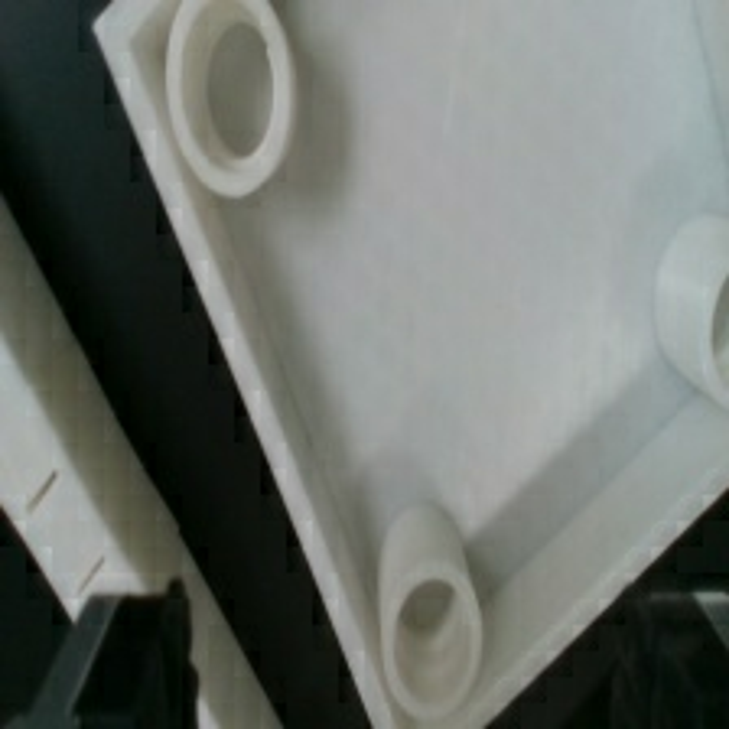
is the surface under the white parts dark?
yes, it's dark
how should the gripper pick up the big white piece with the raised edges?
grip it by one of its raised edges and keep it level while lifting.
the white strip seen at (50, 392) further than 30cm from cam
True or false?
False
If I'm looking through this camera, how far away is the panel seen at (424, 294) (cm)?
It's roughly 17.6cm from the lens.
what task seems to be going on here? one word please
assembly
